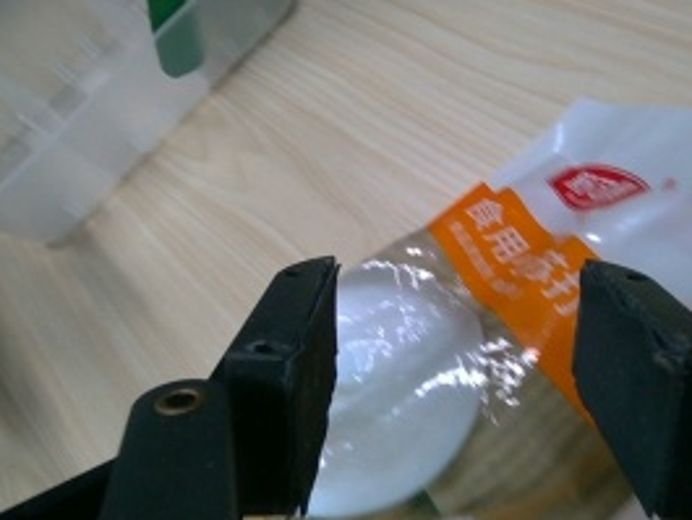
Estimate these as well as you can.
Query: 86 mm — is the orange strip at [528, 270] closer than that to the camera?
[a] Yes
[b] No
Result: b
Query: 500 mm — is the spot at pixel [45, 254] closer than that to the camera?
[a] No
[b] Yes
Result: b
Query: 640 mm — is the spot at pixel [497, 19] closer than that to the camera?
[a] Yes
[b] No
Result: a
